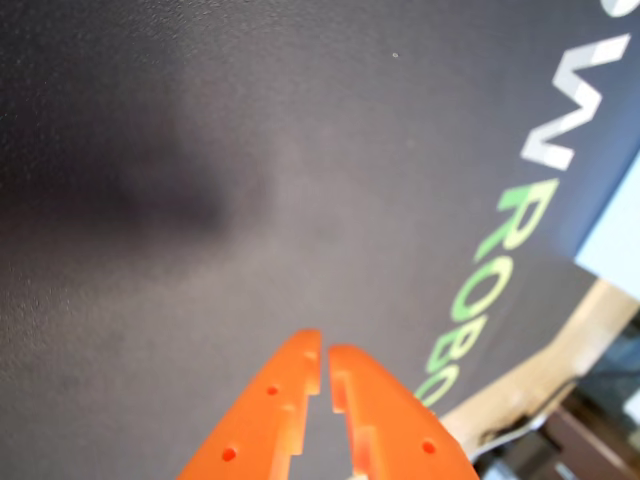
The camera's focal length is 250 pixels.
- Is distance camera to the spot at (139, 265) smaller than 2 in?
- nope
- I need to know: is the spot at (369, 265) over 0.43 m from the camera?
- nope
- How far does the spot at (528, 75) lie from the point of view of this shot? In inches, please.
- around 7.3 in
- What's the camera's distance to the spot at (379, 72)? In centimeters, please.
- around 13.1 cm
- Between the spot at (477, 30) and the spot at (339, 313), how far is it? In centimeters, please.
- around 21.2 cm
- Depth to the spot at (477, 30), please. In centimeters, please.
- around 14.8 cm
